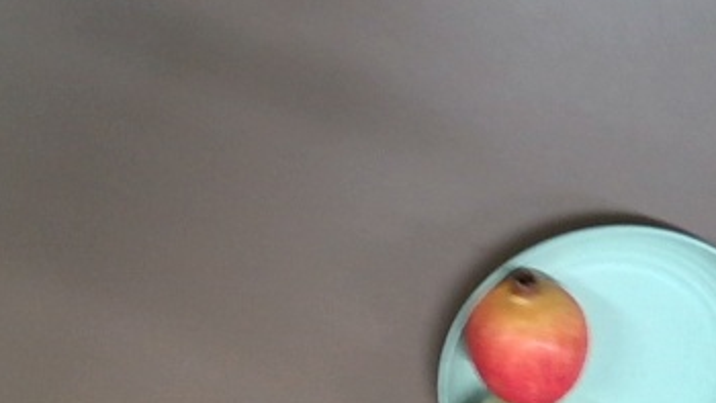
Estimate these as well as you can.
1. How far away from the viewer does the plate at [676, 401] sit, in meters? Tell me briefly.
The range from the camera to the plate at [676, 401] is 0.533m.
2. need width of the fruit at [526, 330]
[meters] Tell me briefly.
The physical width of the fruit at [526, 330] comes out to 0.074m.
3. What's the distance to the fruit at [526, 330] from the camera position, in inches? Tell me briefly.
The distance between the lens and the fruit at [526, 330] is 18.3in.
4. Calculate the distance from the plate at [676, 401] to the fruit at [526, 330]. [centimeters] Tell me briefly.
As the crow flies, the plate at [676, 401] to the fruit at [526, 330] is 14.8cm.
